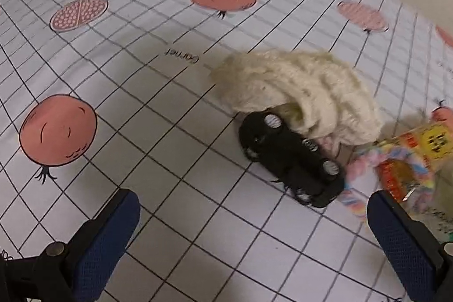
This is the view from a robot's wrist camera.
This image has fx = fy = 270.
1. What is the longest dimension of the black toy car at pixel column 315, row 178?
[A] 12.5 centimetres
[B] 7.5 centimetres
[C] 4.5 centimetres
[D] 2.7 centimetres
B
